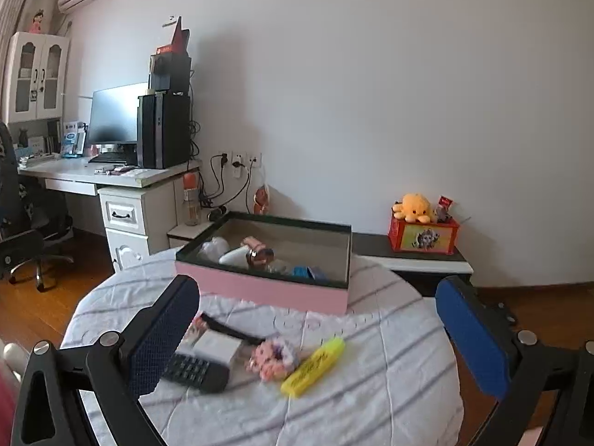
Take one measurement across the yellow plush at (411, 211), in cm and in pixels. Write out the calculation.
True span ≈ 14.0 cm
Opposite edges: (411, 193), (411, 223)
Span in pixels = 223 - 193 = 30 px
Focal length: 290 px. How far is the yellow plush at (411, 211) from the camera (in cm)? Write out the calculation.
Depth = focal length · true span / span in pixels = 290 · 14.0 / 30 = 135.3 cm
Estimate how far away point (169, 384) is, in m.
0.23
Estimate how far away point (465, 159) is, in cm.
140.6
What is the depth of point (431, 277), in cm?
118.9
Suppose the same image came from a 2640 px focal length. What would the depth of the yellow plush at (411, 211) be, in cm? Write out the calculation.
Depth = focal length · true span / span in pixels = 2640 · 14.0 / 30 = 1232.0 cm
